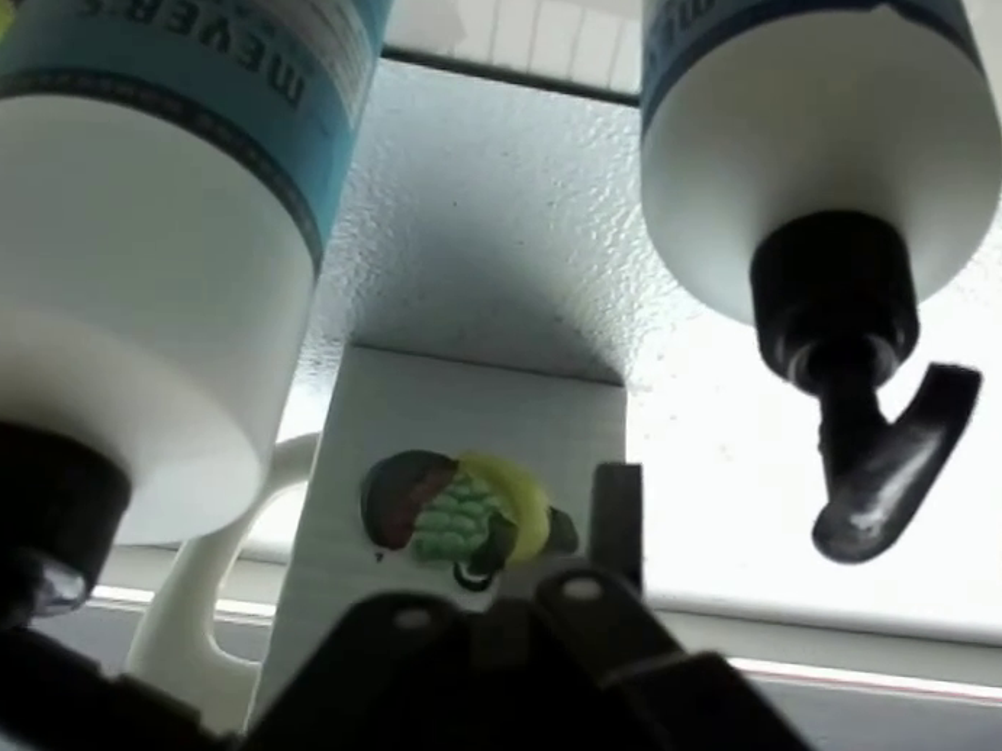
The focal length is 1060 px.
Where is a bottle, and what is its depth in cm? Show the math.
Position in the image: (822, 164)
Edge pixels: (647, 223), (988, 223)
Apparent size = 988 - 647 = 341 px
Actual size: about 6.2 cm
Depth = focal length * actual size / apparent size = 1060 * 6.2 / 341 = 19.3 cm
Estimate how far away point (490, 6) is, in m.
0.289
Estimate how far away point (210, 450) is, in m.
0.154
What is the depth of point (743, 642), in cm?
56.2
